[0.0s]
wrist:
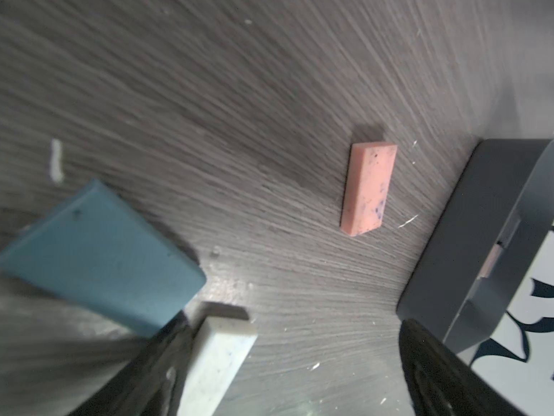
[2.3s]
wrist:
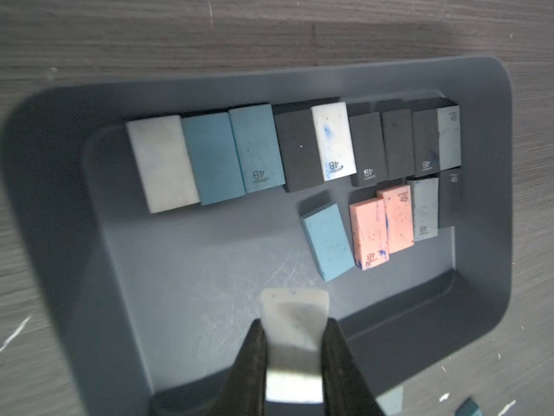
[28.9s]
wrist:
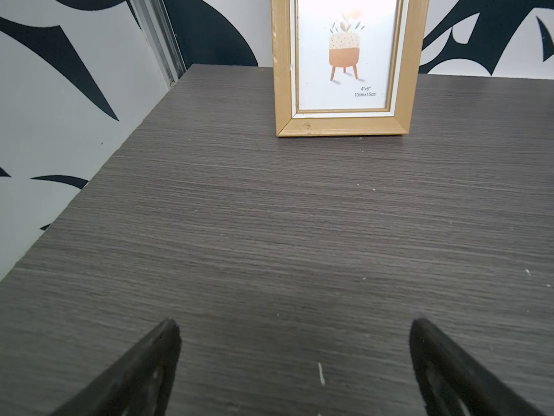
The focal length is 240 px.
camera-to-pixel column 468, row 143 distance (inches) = 9.9
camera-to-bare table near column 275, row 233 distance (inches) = 7.9
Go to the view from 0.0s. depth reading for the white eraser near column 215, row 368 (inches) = 4.1
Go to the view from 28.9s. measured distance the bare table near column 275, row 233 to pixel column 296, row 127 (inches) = 4.8
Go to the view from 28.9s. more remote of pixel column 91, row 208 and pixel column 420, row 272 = pixel column 91, row 208
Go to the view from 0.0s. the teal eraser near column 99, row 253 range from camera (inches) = 2.6
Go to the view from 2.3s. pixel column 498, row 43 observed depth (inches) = 7.7
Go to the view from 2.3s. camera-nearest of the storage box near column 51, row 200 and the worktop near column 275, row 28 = storage box
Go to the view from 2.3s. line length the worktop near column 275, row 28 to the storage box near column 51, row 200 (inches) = 5.6
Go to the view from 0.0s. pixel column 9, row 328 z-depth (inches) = 2.8
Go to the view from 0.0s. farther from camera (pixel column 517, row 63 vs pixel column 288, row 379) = pixel column 517, row 63
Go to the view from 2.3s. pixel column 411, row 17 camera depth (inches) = 6.6
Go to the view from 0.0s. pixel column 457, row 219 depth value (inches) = 7.5
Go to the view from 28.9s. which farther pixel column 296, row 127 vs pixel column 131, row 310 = pixel column 296, row 127
